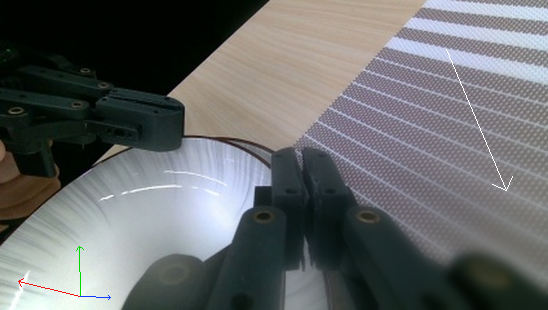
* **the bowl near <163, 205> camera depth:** 0.179 m
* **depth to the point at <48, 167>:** 0.151 m
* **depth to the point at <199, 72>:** 0.290 m
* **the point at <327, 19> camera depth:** 0.249 m
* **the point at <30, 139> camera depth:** 0.124 m
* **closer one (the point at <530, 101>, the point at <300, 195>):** The point at <300, 195>
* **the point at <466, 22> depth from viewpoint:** 0.184 m
